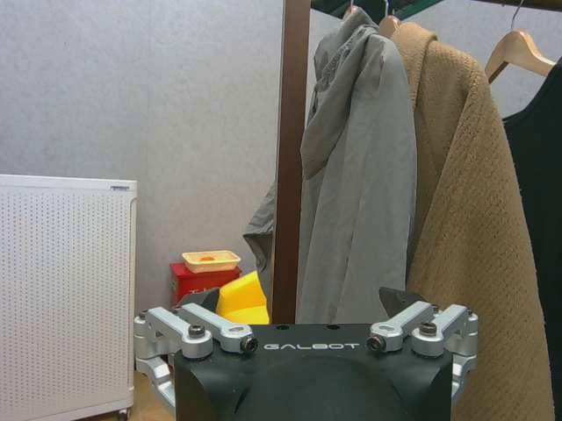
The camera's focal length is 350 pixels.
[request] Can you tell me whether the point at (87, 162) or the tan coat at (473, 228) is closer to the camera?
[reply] The tan coat at (473, 228)
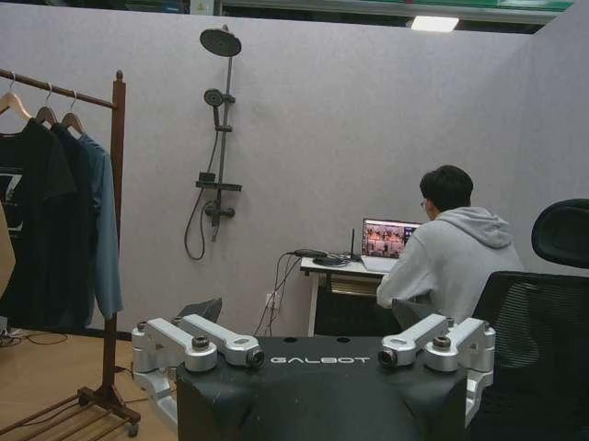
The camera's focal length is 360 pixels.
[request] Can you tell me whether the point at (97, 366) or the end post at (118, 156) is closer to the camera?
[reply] The end post at (118, 156)
